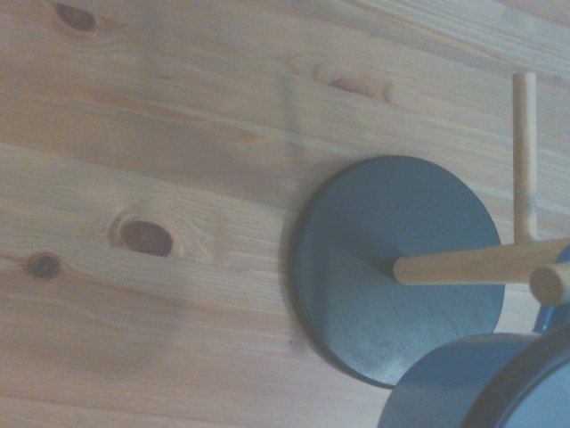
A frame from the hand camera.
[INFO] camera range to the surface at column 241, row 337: 0.340 m
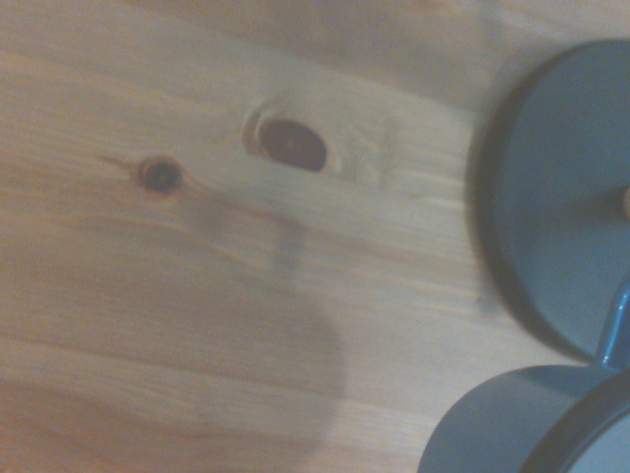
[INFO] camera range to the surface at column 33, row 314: 0.235 m
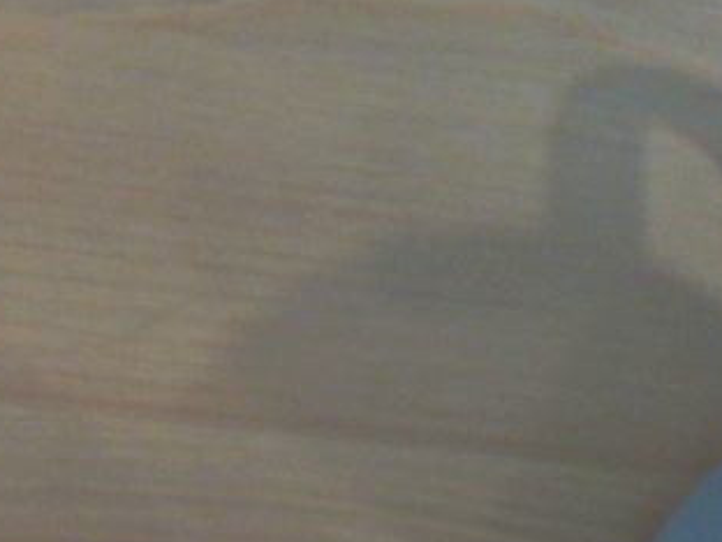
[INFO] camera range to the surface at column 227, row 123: 0.167 m
